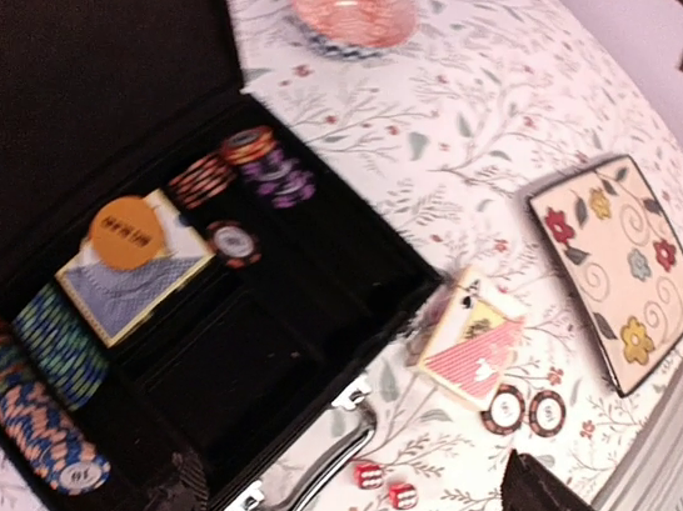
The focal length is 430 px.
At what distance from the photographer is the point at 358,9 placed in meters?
0.384

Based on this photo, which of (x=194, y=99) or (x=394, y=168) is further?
(x=394, y=168)

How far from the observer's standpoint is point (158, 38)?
0.765ft

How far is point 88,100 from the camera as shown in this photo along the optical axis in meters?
0.222

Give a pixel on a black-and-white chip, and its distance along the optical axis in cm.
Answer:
(234, 241), 27.7 cm

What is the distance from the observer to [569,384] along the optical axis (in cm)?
32.2

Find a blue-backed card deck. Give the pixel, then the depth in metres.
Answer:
(138, 282), 0.246 metres

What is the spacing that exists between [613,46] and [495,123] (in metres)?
0.370

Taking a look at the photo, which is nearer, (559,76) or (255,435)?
(255,435)

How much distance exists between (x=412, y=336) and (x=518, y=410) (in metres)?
0.106

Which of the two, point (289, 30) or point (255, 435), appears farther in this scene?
point (289, 30)

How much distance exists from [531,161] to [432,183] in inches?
4.90

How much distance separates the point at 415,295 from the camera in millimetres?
285

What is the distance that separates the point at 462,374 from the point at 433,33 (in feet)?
1.197

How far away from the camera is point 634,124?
478mm

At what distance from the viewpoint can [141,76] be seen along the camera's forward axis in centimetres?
24.2

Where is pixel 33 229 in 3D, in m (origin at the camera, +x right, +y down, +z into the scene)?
(-0.202, -0.018, 0.230)

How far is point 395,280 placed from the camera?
0.976 feet

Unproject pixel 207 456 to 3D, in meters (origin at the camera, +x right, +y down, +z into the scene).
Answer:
(-0.082, 0.120, 0.228)
